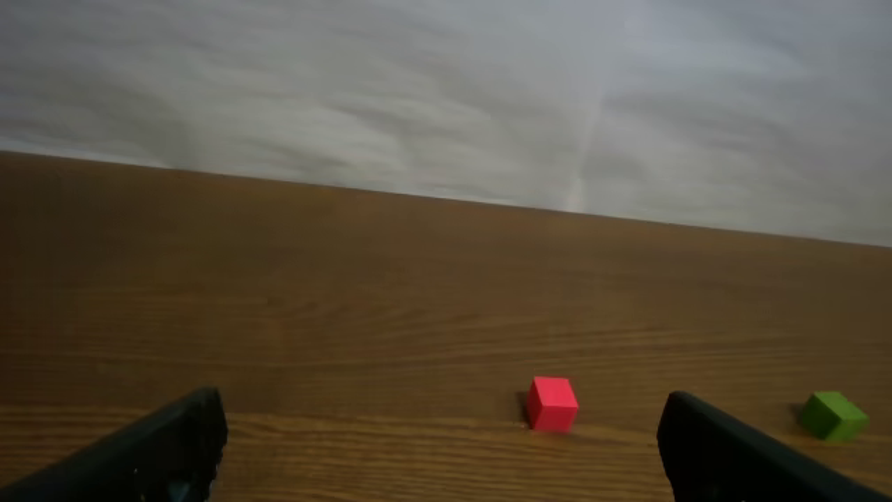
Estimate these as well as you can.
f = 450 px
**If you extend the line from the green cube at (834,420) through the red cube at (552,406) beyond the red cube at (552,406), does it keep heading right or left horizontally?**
left

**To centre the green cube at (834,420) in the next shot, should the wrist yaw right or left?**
right

